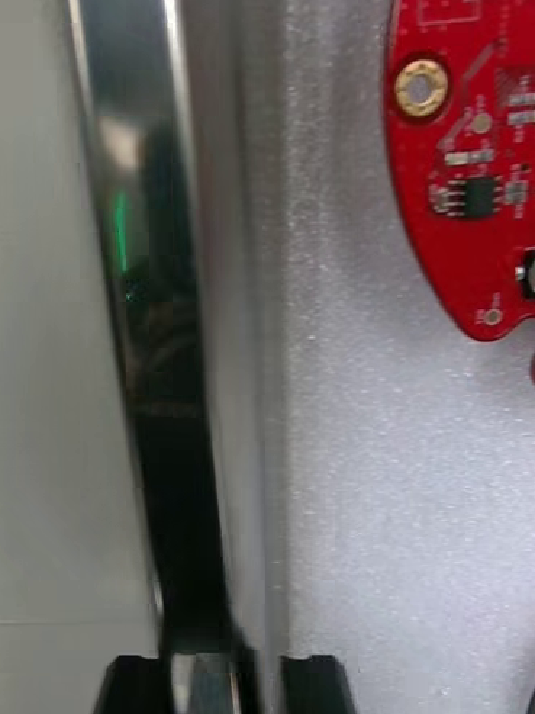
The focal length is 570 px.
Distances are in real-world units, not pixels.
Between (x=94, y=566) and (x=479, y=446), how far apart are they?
0.254 ft

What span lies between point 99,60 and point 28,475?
7.5 centimetres

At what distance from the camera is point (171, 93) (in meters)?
0.061

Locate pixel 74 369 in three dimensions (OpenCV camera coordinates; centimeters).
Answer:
(-3.4, 0.2, 9.8)

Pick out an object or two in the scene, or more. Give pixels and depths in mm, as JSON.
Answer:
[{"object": "metal tray", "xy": [125, 148], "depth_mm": 62}]

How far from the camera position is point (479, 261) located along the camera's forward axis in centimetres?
7.6

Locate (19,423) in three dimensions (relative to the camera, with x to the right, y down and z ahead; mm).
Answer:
(-45, 12, 101)

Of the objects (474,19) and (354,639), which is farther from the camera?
(354,639)

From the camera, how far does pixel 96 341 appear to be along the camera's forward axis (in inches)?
3.80

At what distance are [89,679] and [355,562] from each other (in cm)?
6.8

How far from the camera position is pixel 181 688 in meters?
0.083

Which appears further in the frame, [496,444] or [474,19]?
[496,444]

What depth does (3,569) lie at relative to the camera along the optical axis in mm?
111

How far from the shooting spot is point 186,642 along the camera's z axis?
8.1 centimetres

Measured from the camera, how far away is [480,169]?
7.3 cm

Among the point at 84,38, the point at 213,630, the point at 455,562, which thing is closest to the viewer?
the point at 84,38

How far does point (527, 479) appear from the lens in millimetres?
103

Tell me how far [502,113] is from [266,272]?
1.47 inches
